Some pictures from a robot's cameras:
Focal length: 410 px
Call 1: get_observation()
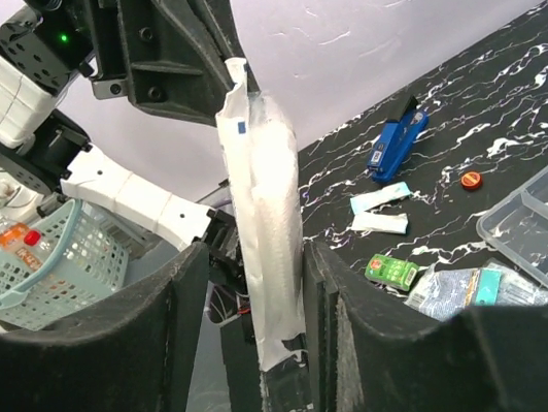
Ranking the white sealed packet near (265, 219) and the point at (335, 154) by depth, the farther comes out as the point at (335, 154).
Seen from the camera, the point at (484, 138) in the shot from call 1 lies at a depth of 59 cm.
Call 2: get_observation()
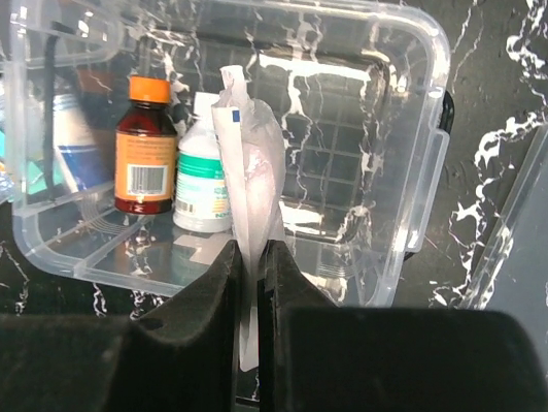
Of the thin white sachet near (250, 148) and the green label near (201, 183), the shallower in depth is the thin white sachet.
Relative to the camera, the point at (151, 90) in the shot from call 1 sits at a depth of 21 cm.
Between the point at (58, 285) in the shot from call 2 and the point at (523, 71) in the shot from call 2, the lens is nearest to the point at (523, 71) in the shot from call 2.
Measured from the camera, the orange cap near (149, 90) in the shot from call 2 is 29 cm away.
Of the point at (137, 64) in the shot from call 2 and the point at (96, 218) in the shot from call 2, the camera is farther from the point at (137, 64) in the shot from call 2.
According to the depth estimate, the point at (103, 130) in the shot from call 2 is 30 cm from the camera.
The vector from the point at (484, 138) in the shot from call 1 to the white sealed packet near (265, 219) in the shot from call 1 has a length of 56 cm.
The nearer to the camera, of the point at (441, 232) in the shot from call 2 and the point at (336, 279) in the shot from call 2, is the point at (336, 279) in the shot from call 2.
